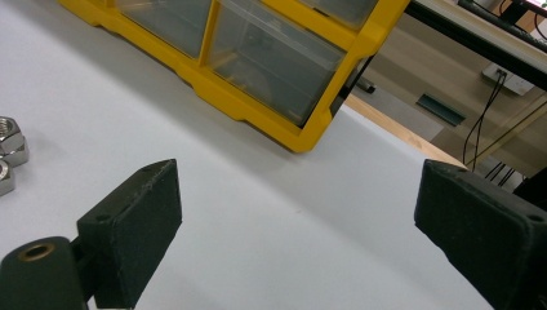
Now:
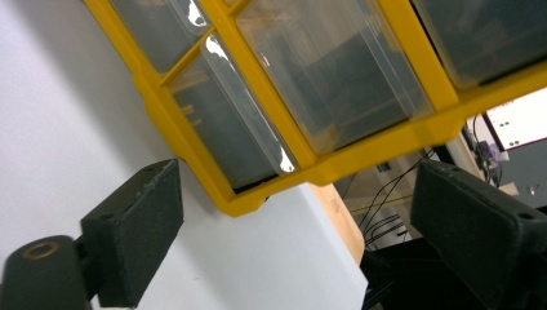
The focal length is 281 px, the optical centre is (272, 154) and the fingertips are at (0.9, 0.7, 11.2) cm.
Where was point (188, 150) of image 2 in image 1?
[250, 109]
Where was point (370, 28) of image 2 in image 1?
out of view
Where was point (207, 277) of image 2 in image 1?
[308, 210]
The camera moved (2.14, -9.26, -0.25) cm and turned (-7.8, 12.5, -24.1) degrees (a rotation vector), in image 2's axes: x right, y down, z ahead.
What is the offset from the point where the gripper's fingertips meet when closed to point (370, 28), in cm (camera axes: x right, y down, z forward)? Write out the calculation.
Match in image 1: out of view, so can't triangulate
Depth by eye: about 14.9 cm
Right of the camera = (x - centre x) * depth / focal length = (370 - 272) * 14.9 / 281 = 5.2 cm
Down from the camera = (y - centre y) * depth / focal length = (28 - 154) * 14.9 / 281 = -6.7 cm
Offset = (right, down, depth) - fingertips = (5.2, -6.7, 14.9) - (0.9, 0.7, 11.2) = (4.3, -7.4, 3.7) cm
Between the fingers? no
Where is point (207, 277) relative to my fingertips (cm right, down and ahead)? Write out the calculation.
Match in image 1: (308, 210)
Lens distortion: small
With the camera's turn undone = (308, 210) rotated by (7.8, -12.5, 24.1) degrees = (230, 169)
Parallax in y = 169 - 277 = -108 px
Pixels from centre = 169 - 154 = 15 px
Depth = (focal length * move down - pixels from centre * move ahead) / parallax = (281 * (-9.26) - 15 * (-0.25)) / (-108) = (-2602.06 - (-3.75)) / (-108) = -2598.31 / (-108) = 24.1 cm
Right of the camera = (x - centre x) * depth / focal length = (207 - 272) * 24.1 / 281 = -5.6 cm
Down from the camera = (y - centre y) * depth / focal length = (277 - 154) * 24.1 / 281 = 10.5 cm
Offset = (right, down, depth) - fingertips = (-5.6, 10.5, 24.1) - (0.9, 0.7, 11.2) = (-6.5, 9.8, 12.9) cm
Between the fingers? no
